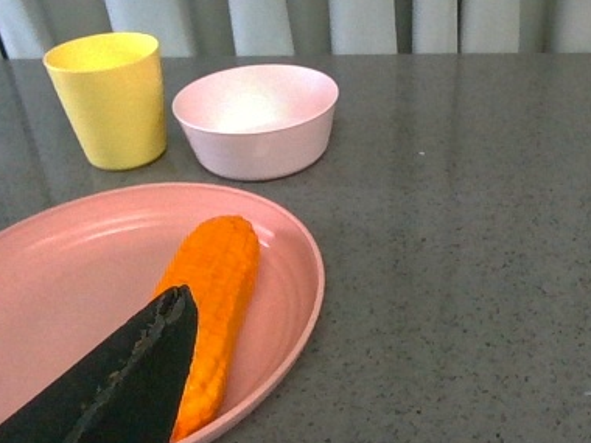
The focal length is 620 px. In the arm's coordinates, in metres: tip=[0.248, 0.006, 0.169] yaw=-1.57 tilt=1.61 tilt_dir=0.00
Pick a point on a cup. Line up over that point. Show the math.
Cup: pixel (108, 98)
Spot straight below the gripper: below the picture
Error right in the picture: about -0.192 m
Error up in the picture: about 0.308 m
Picture right, in the arm's axes = (cos(yaw), sin(yaw)) = (cos(-1.57), sin(-1.57)) = (0.001, -1.000)
Picture up, in the arm's axes = (-sin(yaw), cos(yaw)) = (1.000, 0.001)
Move = error right * picture right + error up * picture up = -0.192 * (0.001, -1.000) + 0.308 * (1.000, 0.001) = (0.308, 0.192) m
Goal = tip + move = (0.248, 0.006) + (0.308, 0.192) = (0.556, 0.198) m
Length of the move = sqrt(0.308^2 + 0.192^2) = 0.363 m
Lined up to begin with (within 0.02 m)? 0.363 >= 0.02, so no
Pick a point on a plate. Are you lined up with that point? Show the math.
Plate: pixel (20, 308)
Spot straight below the gripper: below the picture
Error right in the picture: about -0.199 m
Error up in the picture: about 0.170 m
Picture right, in the arm's axes = (cos(yaw), sin(yaw)) = (cos(-1.57), sin(-1.57)) = (0.001, -1.000)
Picture up, in the arm's axes = (-sin(yaw), cos(yaw)) = (1.000, 0.001)
Move = error right * picture right + error up * picture up = -0.199 * (0.001, -1.000) + 0.170 * (1.000, 0.001) = (0.170, 0.199) m
Goal = tip + move = (0.248, 0.006) + (0.170, 0.199) = (0.418, 0.205) m
Length of the move = sqrt(0.170^2 + 0.199^2) = 0.262 m
Lined up (within 0.02 m)? 0.262 >= 0.02, so no
